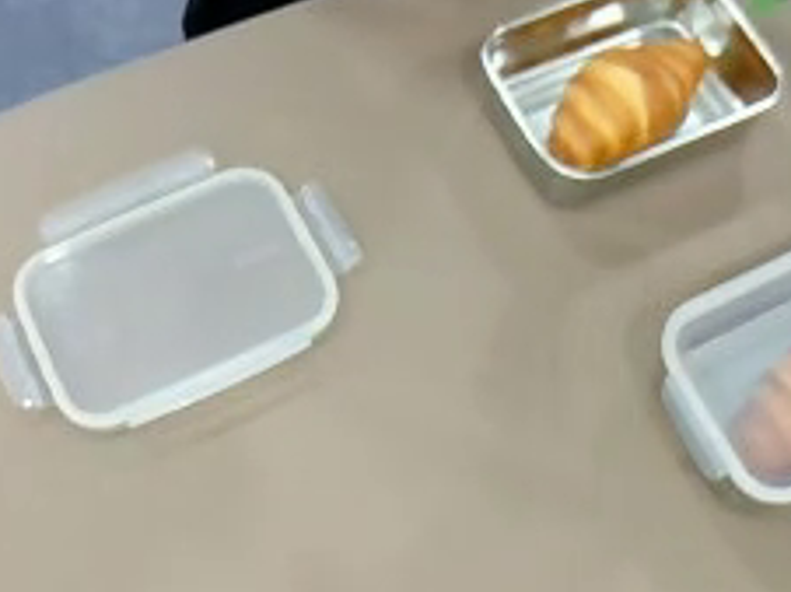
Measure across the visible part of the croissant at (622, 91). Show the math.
Physical size ≈ 6.9 cm
Edge pixels: (603, 52), (650, 146)
Apparent size = √((650 - 603)² + (146 - 52)²) = 105 px
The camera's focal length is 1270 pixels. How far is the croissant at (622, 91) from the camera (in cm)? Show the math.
Depth = focal length · physical size / apparent size = 1270 · 6.9 / 105 = 83.5 cm
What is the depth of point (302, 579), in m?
0.720
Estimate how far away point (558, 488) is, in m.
0.745
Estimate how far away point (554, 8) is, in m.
0.817
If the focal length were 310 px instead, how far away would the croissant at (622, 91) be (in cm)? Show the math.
Depth = focal length · physical size / apparent size = 310 · 6.9 / 105 = 20.4 cm
